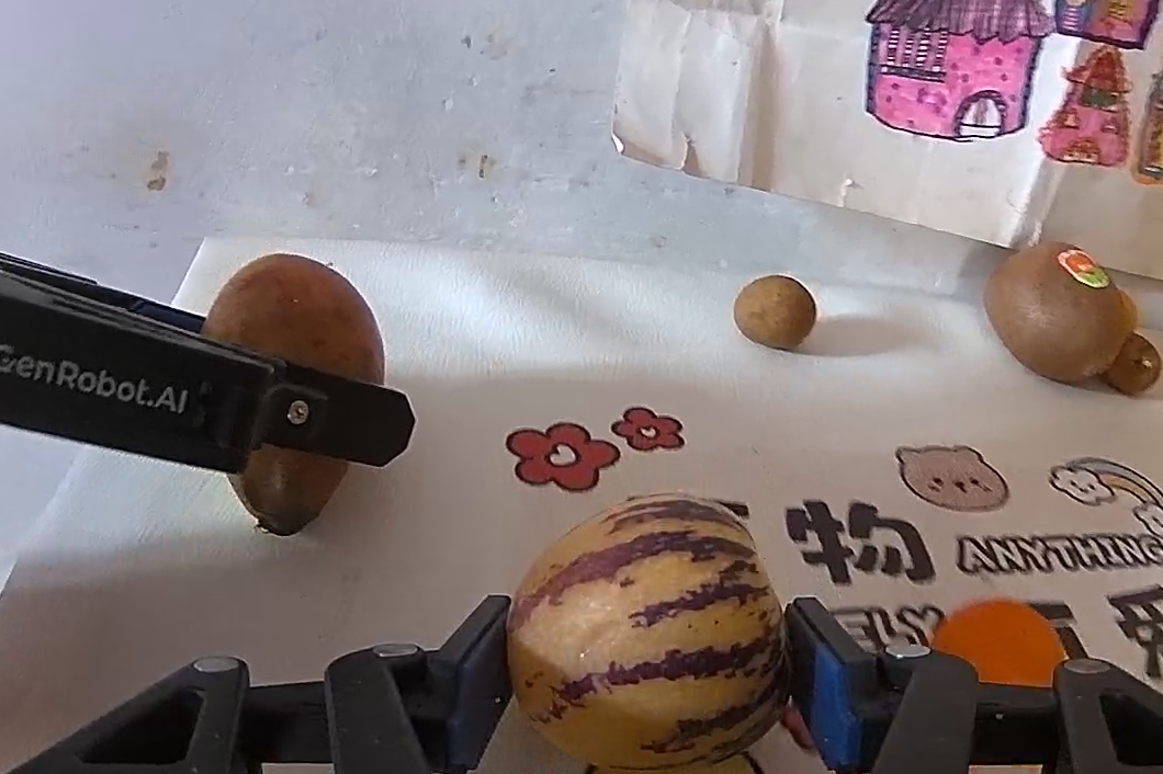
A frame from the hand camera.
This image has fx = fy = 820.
Prompt: To reach the small orange at column 1005, row 640 in this image, which way should the small brown longan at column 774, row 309 go vertically?
Response: Down

Prompt: If the small brown longan were pushed to the striped yellow melon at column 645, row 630, would it move closer to the viewer or farther from the viewer?
Response: Closer

Prompt: Which way does the small brown longan need to move relative to the camera to reach the small orange at column 1005, row 640, farther or closer?
Response: Closer

Prompt: To get the striped yellow melon to the small brown longan, which way does it have to go in the frame: down or up?
Response: Up

